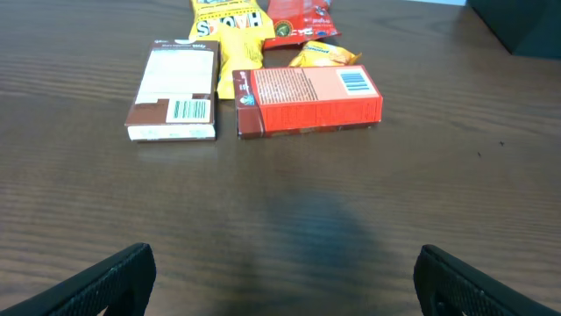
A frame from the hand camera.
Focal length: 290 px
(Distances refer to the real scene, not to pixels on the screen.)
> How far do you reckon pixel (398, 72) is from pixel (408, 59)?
42mm
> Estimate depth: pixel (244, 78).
271mm
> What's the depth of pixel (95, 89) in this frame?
311mm
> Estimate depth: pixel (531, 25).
395mm
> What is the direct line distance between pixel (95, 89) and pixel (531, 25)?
572mm
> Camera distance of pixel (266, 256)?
211mm
